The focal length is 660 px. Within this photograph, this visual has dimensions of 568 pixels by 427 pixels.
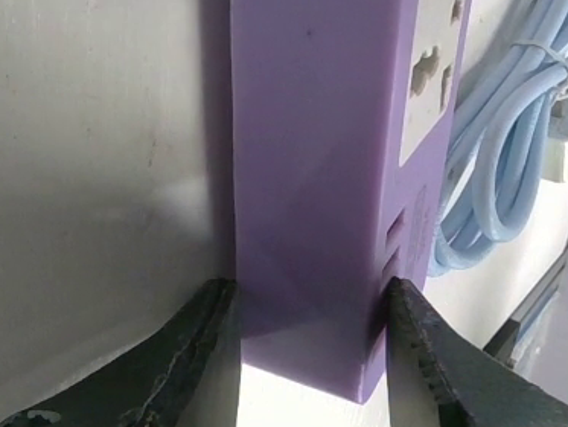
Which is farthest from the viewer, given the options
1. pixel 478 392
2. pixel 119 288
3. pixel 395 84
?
pixel 119 288

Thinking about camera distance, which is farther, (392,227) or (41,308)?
(392,227)

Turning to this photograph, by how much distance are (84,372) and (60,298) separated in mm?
20

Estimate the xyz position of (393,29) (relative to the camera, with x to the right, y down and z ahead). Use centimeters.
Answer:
(1.7, -2.9, 10.5)

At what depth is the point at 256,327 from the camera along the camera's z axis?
0.478ft

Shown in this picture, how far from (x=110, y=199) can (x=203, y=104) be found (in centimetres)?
2.6

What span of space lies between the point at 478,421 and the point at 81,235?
77 millimetres

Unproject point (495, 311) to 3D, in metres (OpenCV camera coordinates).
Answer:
(0.158, 0.073, 0.503)

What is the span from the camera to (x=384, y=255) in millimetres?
136

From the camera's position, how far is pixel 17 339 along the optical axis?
0.117 metres

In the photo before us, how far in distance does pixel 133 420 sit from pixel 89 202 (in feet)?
0.176

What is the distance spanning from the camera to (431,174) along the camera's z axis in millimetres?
154

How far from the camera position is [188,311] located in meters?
0.122

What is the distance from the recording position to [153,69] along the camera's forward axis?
0.119m

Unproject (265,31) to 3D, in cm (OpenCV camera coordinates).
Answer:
(-0.3, -3.1, 11.3)

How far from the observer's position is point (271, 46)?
0.375ft

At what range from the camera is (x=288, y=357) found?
5.80 inches

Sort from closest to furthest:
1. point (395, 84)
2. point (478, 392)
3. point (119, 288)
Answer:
point (478, 392), point (395, 84), point (119, 288)

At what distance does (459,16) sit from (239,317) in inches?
3.04

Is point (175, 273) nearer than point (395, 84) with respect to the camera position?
No

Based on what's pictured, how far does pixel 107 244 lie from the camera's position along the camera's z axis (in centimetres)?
12.5

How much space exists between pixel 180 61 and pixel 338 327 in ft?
0.201
